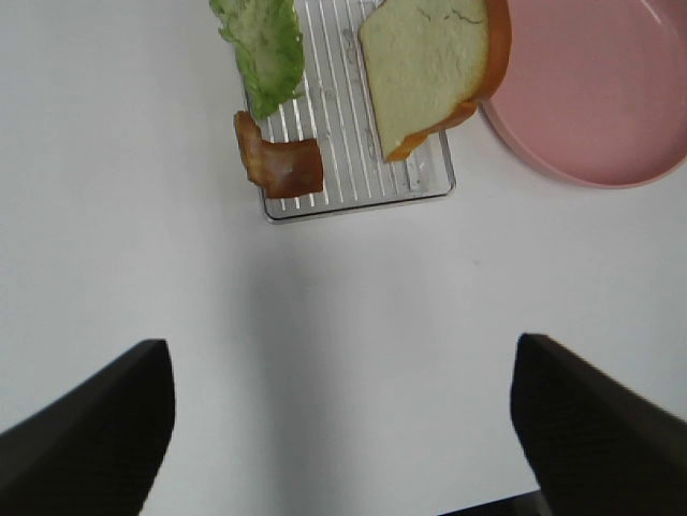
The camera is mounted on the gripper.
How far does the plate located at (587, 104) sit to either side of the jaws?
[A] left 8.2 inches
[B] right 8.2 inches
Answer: [B] right 8.2 inches
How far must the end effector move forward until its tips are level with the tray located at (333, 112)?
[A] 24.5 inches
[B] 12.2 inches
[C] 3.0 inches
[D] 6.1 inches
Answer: [B] 12.2 inches
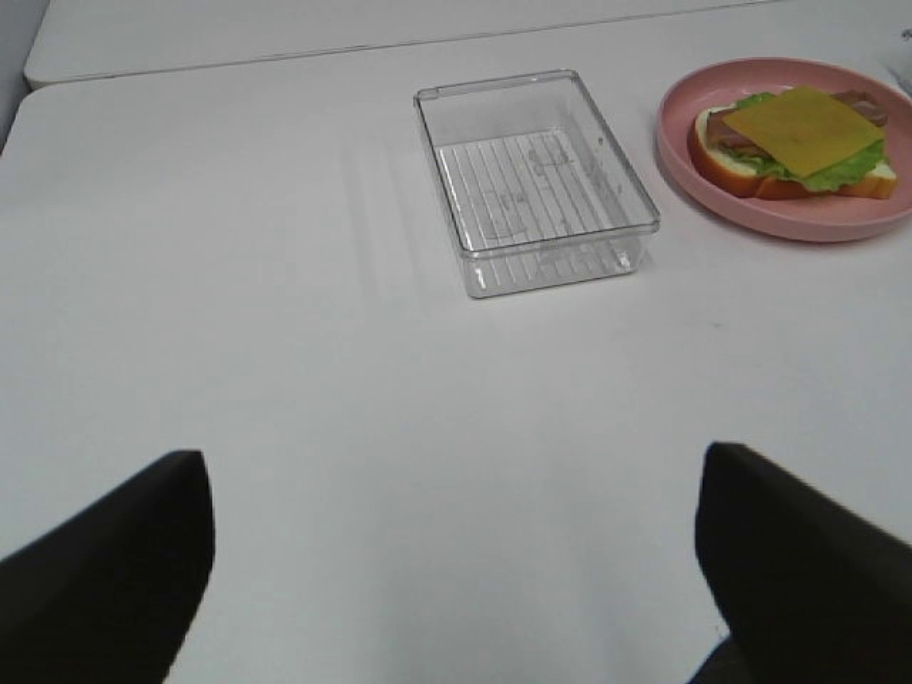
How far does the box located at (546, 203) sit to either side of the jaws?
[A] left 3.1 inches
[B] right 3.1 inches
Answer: [B] right 3.1 inches
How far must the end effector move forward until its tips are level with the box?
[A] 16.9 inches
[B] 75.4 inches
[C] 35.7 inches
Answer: [A] 16.9 inches
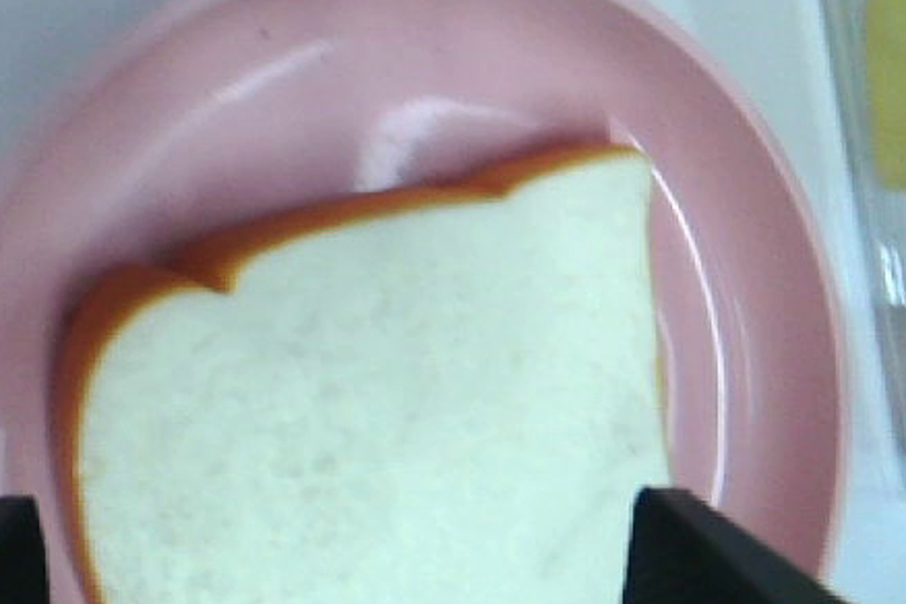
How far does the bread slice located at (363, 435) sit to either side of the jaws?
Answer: Right 0.3 inches
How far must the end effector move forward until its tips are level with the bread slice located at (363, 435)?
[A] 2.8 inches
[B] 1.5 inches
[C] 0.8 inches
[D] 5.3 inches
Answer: [A] 2.8 inches
